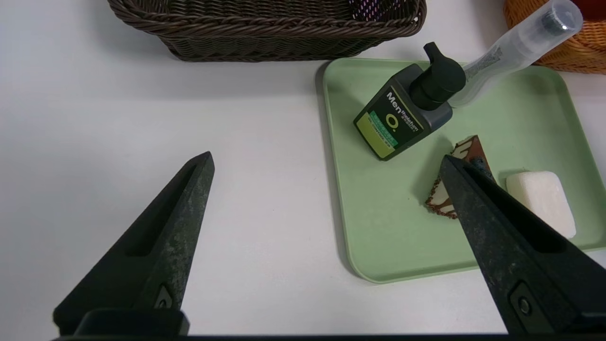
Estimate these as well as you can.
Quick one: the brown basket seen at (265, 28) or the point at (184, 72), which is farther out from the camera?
Out of the point at (184, 72) and the brown basket seen at (265, 28), the one further from the camera is the point at (184, 72).

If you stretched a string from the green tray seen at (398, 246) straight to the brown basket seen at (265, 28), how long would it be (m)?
The vector from the green tray seen at (398, 246) to the brown basket seen at (265, 28) has a length of 0.259 m.

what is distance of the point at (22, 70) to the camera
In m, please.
The scene depth at the point at (22, 70) is 0.307 m.

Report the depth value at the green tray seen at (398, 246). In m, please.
The green tray seen at (398, 246) has a depth from the camera of 0.338 m.

